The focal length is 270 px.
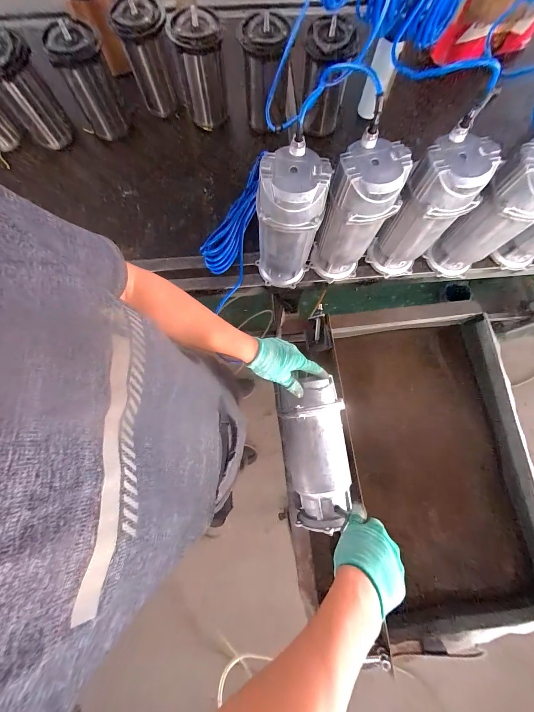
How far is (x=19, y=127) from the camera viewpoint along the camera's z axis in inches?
30.94

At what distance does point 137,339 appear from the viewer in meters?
0.27

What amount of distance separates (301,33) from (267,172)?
61.8 cm

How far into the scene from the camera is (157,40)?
0.69 metres

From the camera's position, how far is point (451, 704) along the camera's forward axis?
1.32 m

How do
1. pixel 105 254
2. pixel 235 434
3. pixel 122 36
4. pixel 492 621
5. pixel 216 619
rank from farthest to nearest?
1. pixel 216 619
2. pixel 122 36
3. pixel 492 621
4. pixel 235 434
5. pixel 105 254

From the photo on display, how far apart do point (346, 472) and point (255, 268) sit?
21.83 inches

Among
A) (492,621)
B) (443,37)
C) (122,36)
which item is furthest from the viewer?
(443,37)

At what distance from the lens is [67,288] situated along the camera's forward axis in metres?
0.23

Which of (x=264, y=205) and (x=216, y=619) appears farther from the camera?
(x=216, y=619)

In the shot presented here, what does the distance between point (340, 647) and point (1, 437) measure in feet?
1.18

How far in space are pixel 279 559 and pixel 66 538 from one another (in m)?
1.50

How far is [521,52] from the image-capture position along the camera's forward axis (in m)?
0.95

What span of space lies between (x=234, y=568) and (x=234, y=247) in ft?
5.07

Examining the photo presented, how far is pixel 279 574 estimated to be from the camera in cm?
131.3

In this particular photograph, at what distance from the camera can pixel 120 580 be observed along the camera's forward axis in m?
0.20

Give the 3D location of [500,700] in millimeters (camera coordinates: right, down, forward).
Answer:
(1195, 1759, 1378)

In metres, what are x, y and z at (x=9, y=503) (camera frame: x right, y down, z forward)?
(-0.141, 0.081, 0.148)

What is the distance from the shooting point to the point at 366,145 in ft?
1.54

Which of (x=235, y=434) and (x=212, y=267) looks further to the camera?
(x=212, y=267)

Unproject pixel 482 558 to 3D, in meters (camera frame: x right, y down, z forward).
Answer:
(0.564, 0.530, 0.705)

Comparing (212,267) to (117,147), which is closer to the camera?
(212,267)

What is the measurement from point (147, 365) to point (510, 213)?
2.295ft
